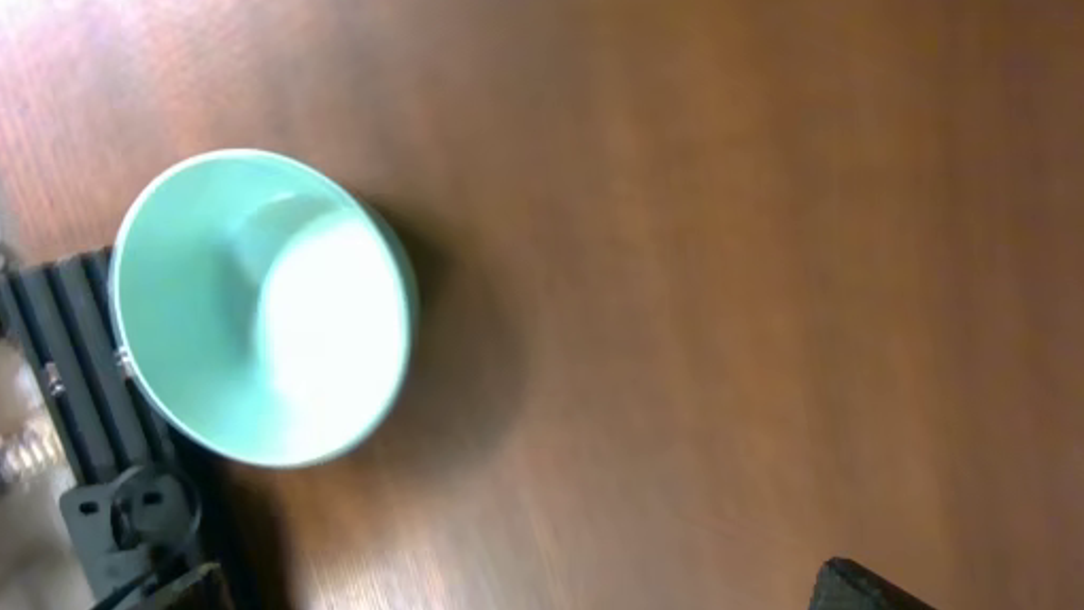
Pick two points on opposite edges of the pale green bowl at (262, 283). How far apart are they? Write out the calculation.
Real size ≈ 12.0 cm
Edge pixels: (180, 428), (340, 187)
Apparent size = √((340 - 180)² + (428 - 187)²) = 289 px
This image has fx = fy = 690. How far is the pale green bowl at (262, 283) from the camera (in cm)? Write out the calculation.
Depth = focal length × real size / apparent size = 690 × 12.0 / 289 = 28.7 cm
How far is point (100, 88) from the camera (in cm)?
29.7
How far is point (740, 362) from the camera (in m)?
0.28
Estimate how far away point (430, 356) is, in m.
0.30
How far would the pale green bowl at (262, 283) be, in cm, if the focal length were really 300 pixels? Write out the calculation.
Depth = focal length × real size / apparent size = 300 × 12.0 / 289 = 12.5 cm
